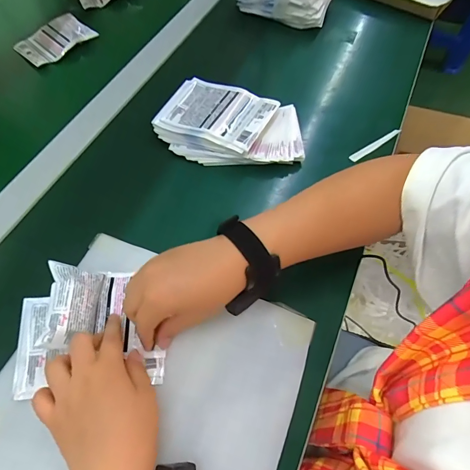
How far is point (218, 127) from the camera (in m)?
0.475
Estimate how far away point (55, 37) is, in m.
0.618
